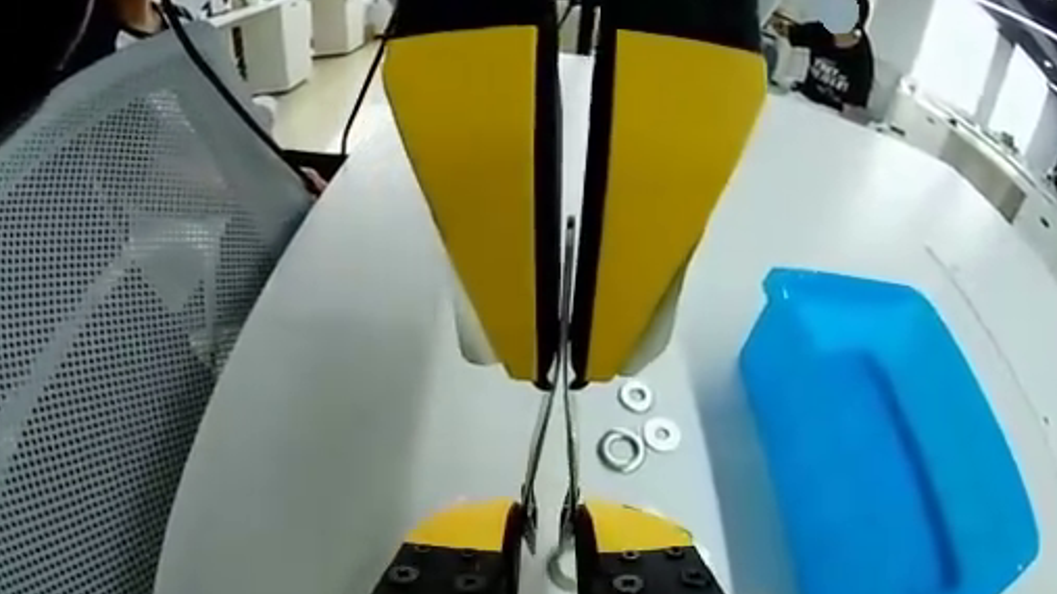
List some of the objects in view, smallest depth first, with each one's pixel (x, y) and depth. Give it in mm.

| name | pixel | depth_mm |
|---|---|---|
| metal washer | [557, 574] | 130 |
| metal washer | [634, 442] | 170 |
| metal washer | [661, 434] | 174 |
| metal washer | [634, 394] | 188 |

